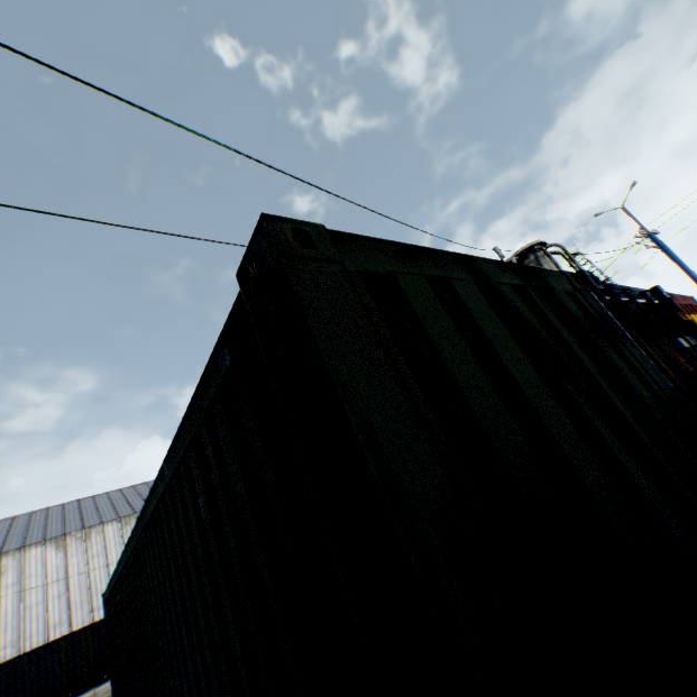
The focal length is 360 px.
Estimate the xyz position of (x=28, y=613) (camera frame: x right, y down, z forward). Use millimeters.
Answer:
(-25754, 21222, 29071)

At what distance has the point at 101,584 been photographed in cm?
3215

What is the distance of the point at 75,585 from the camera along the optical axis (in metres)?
31.4

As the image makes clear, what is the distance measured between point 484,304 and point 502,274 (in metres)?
0.46

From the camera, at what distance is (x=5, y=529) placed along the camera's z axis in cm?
3691

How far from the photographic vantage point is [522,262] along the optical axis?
9.95 m

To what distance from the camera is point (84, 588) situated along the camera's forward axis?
31492 millimetres

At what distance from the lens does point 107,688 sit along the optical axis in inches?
664

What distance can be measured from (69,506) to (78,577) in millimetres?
13531

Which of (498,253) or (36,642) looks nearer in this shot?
(498,253)

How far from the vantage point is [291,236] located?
115cm

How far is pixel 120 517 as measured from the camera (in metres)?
36.4

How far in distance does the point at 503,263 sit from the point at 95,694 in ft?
83.3

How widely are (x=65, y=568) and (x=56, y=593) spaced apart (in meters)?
1.89

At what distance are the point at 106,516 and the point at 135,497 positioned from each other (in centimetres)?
545

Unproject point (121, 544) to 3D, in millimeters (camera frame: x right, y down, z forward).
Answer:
(-21877, 18830, 34824)

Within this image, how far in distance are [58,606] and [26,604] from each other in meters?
2.32

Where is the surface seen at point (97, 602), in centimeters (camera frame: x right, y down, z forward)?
(-2171, 2180, 3119)

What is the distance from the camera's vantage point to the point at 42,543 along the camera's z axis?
3253cm
